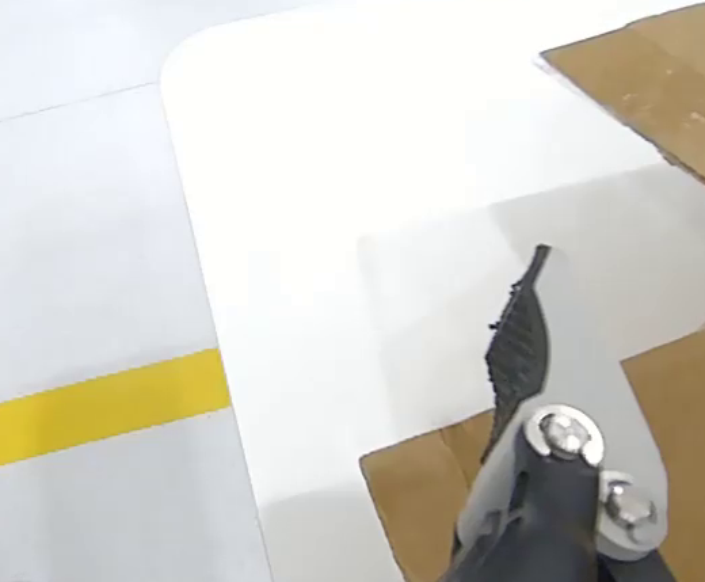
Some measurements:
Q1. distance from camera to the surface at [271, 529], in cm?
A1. 28.3

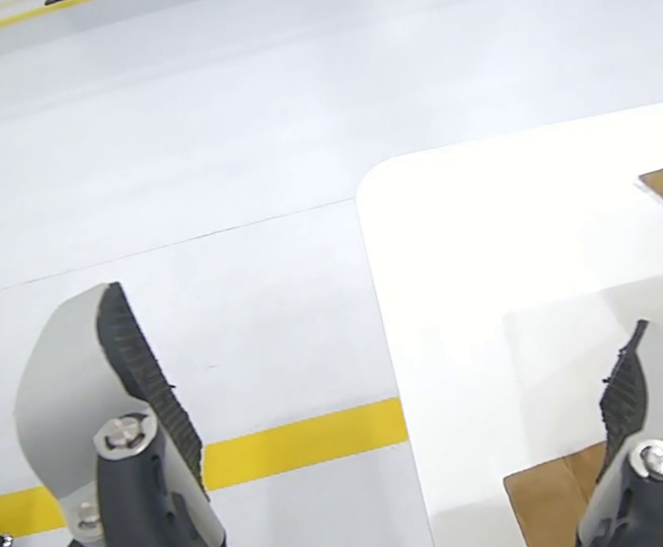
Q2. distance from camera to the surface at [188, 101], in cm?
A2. 174.4

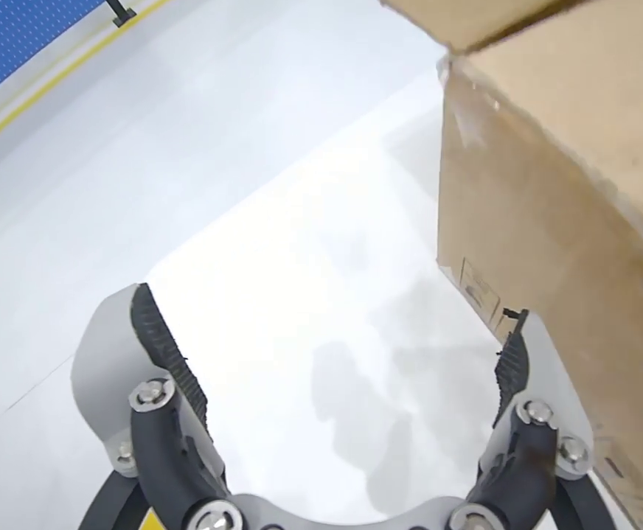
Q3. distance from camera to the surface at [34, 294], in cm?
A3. 134.8

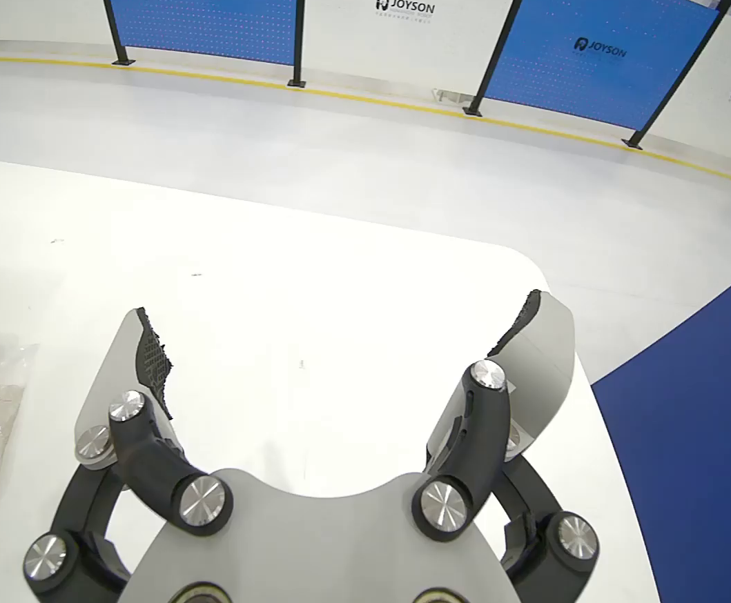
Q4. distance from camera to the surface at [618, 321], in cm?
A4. 139.6

